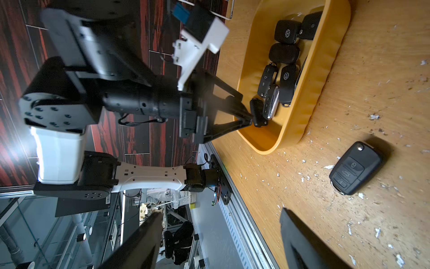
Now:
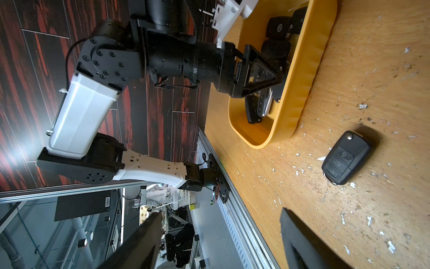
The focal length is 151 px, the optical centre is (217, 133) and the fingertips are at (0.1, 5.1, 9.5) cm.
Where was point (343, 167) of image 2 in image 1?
[352, 178]
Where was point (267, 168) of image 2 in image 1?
[272, 173]
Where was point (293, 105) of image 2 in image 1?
[301, 112]
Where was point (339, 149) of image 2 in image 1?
[348, 159]
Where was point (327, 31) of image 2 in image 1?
[339, 39]
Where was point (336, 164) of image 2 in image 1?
[345, 174]
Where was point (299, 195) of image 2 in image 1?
[304, 201]
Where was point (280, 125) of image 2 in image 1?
[288, 132]
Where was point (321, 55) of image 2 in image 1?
[331, 62]
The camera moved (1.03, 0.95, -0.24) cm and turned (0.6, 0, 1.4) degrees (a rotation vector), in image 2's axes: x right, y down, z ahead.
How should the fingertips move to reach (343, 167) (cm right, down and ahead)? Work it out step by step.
Same point in image 1: (352, 178)
Lens distortion: small
With the camera's turn undone = (352, 178) rotated by (-0.6, 0, -1.4) degrees = (353, 176)
Shift in x = 353 - 343 = 10 px
Pixels from centre = 353 - 217 = 136 px
Depth = (focal length · move right - pixels from centre · move ahead) / shift = (151 · 1.03 - 136 · (-0.24)) / 10 = (155.53 - (-32.64)) / 10 = 188.17 / 10 = 18.8 cm
Right of the camera ≈ 15.8 cm
Down from the camera ≈ 4.1 cm
From the fingertips = (right, down, depth) - fingertips = (15.8, 4.1, 18.8) - (0.1, 5.1, 9.5) = (15.7, -1.0, 9.3) cm
Is that point where the fingertips would close? no
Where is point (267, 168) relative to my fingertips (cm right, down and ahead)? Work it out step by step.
Same point in image 1: (272, 173)
Lens distortion: small
With the camera's turn undone = (272, 173) rotated by (-0.6, 0, -1.4) degrees = (273, 173)
Shift in x = 273 - 267 = 6 px, too small to triangulate
Depth by eye ≈ 33.0 cm
Right of the camera ≈ 11.1 cm
Down from the camera ≈ 7.2 cm
From the fingertips = (right, down, depth) - fingertips = (11.1, 7.2, 33.0) - (0.1, 5.1, 9.5) = (11.0, 2.1, 23.5) cm
Is that point where the fingertips would close? no
